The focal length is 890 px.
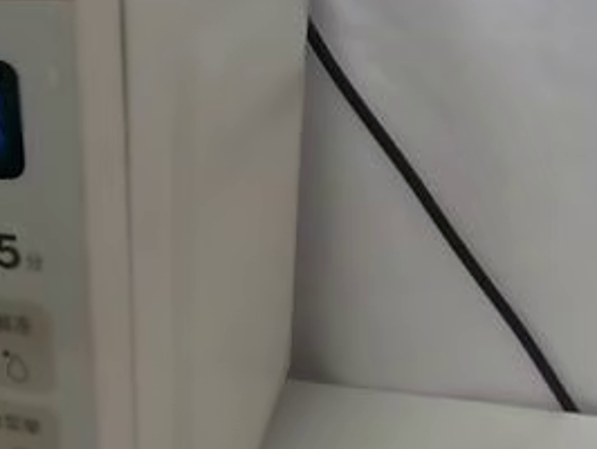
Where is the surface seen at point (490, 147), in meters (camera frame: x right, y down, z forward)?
(0.092, -0.037, 0.461)

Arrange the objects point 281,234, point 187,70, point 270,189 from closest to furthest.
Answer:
point 187,70 → point 270,189 → point 281,234

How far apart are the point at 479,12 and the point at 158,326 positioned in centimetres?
27.5

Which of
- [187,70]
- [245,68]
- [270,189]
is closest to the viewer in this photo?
[187,70]

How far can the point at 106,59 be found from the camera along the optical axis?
6.88 inches

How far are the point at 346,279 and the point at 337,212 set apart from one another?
40 mm

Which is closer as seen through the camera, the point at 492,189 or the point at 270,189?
the point at 270,189

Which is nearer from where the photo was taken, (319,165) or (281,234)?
(281,234)

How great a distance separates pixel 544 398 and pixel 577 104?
164mm

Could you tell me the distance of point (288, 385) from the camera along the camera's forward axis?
524 mm

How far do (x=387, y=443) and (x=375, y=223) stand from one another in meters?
0.117

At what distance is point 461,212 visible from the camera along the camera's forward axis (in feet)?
1.562

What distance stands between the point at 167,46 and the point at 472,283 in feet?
1.028

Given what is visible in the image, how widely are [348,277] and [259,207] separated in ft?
0.504

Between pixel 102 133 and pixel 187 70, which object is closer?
pixel 102 133

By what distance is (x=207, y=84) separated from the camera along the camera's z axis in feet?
0.845

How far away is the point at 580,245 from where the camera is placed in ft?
1.544

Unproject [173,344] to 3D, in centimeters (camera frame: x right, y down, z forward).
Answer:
(-3.4, 3.3, 24.0)

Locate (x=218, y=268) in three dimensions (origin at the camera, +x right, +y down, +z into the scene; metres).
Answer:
(-0.027, 0.015, 0.293)

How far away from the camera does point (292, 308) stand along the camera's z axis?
0.503 meters

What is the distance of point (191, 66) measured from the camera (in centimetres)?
23.8

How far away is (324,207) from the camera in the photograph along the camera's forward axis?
0.490 meters

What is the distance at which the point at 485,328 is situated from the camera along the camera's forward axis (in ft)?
1.632
